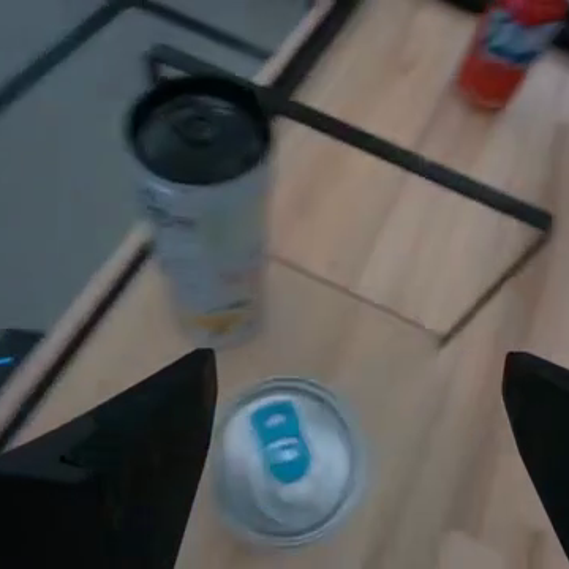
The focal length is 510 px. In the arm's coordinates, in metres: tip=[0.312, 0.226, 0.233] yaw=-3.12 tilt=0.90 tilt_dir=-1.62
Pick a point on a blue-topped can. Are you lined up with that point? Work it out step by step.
Blue-topped can: pixel (278, 459)
Where the gripper would land if lowered straight down: (342, 452)
Offset right in the image ≈ -0.020 m
Offset up in the image ≈ -0.004 m
Image right, in the arm's axes = (cos(yaw), sin(yaw)) = (cos(-3.12), sin(-3.12)) = (-1.000, -0.022)
Image up, in the arm's axes = (-sin(yaw), cos(yaw)) = (0.022, -1.000)
Move = offset right × image right + offset up × image up = -0.020 × (-1.000, -0.022) + (-0.004) × (0.022, -1.000) = (0.020, 0.004) m
New position = tip + move = (0.312, 0.226) + (0.020, 0.004) = (0.332, 0.230) m
Distance to move = √(0.020² + 0.004²) = 0.02040 m
Lined up (within 0.02 m)? 0.02040 ≥ 0.02, so no
